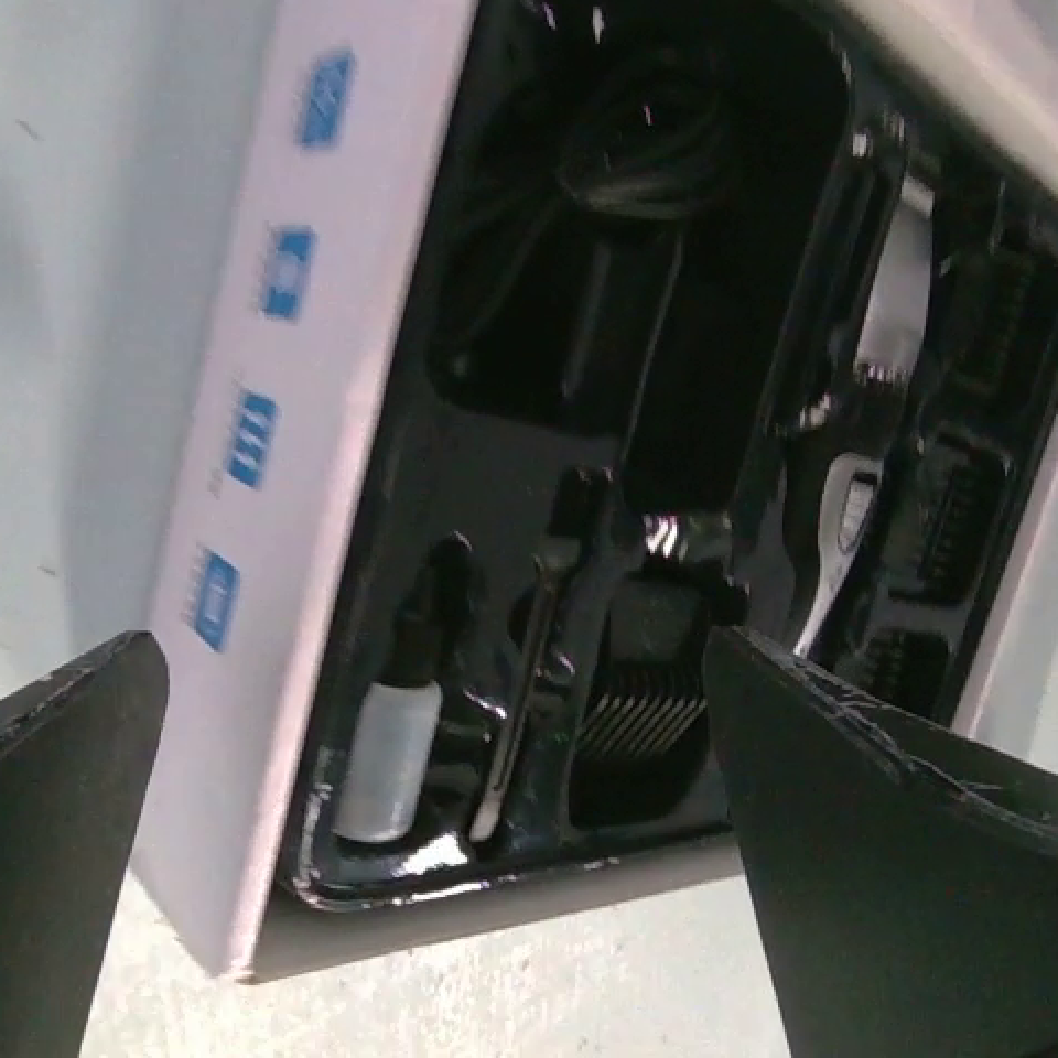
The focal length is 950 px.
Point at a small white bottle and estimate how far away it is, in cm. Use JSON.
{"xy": [397, 717], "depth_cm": 17.5}
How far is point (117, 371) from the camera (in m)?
0.181
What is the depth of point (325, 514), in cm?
14.9
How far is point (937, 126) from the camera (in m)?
0.236
